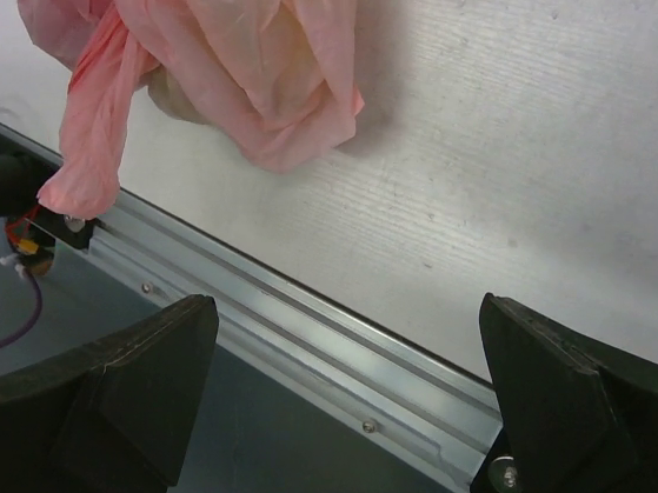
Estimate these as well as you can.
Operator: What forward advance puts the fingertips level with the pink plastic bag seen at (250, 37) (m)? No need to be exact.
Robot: 0.14 metres.
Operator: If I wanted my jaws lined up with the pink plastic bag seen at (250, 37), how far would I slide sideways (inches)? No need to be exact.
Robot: Left: 2 inches.
